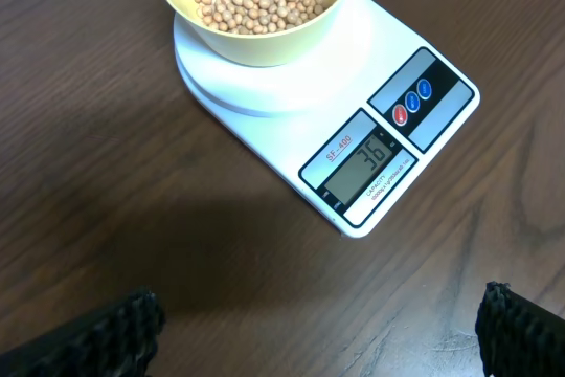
**Question:** Please say distance from gripper finger tip until the bowl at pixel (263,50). [mm] Just the number.
**Answer:** 169

**Question:** If the jaws kept going straight ahead, would they pass within 10 millimeters of the scale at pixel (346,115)? (yes/no)
**Answer:** No

